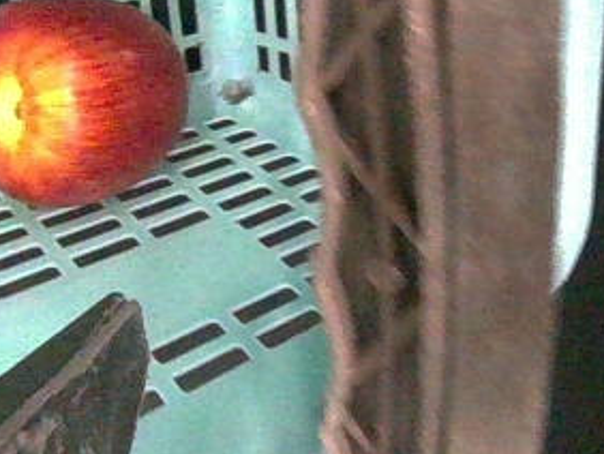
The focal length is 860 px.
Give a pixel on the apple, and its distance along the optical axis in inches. (71,99), 12.4 in
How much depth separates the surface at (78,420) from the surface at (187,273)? 9.1 in
